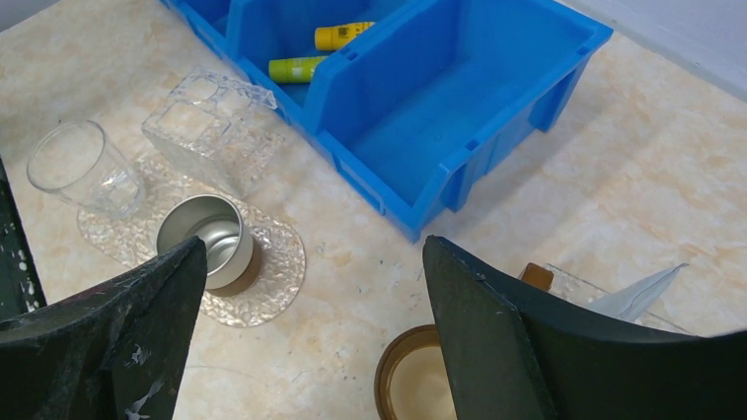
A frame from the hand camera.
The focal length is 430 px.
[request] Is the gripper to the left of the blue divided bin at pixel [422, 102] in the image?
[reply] yep
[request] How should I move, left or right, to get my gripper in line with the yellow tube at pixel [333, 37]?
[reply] Right, judging by the image.
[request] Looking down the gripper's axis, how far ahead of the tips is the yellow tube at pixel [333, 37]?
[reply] Something like 40.1 cm.
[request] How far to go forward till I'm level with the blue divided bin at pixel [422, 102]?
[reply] 31.0 cm ahead.
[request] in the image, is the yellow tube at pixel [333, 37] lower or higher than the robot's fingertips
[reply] In the image, the yellow tube at pixel [333, 37] appears higher than the robot's fingertips.
